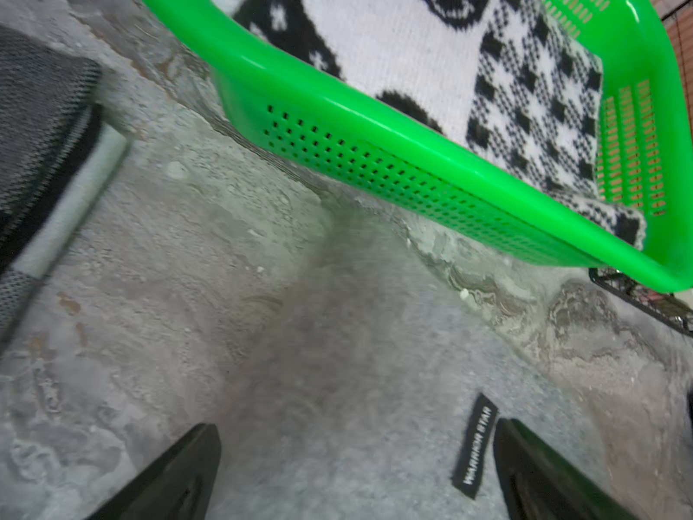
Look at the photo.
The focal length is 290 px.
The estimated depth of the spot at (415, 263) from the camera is 21.5 cm.
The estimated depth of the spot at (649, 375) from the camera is 30.2 cm.
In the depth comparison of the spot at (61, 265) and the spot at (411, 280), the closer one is the spot at (61, 265).
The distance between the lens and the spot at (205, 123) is 18.1 cm.
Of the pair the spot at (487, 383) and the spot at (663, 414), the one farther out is the spot at (663, 414).
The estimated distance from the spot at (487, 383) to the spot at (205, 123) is 25.6 cm.
